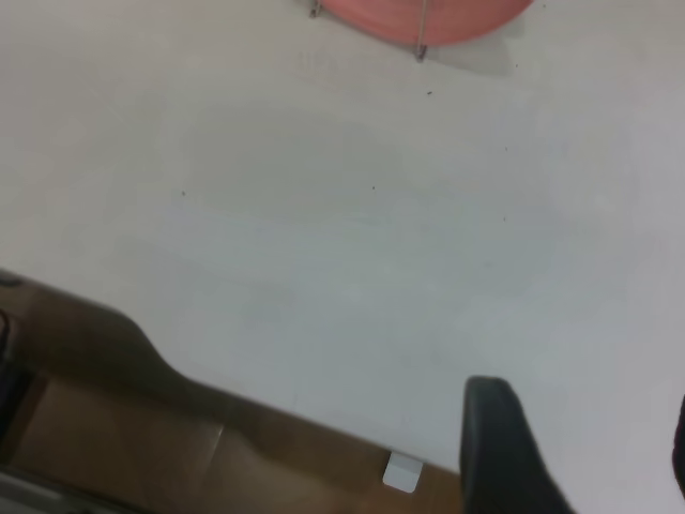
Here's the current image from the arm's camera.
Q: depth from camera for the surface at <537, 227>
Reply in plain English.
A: Roughly 44.3cm.
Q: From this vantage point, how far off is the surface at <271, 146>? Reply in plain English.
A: That's 44.7cm.
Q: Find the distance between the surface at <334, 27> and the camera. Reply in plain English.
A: It's roughly 47.9cm from the lens.
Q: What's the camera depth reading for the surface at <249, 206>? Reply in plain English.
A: I'd say 43.3cm.
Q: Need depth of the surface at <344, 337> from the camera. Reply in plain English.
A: It's roughly 41.1cm from the lens.
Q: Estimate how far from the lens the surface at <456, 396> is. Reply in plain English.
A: Around 40.5cm.
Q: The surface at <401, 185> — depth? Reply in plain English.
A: Depth: 44.6cm.
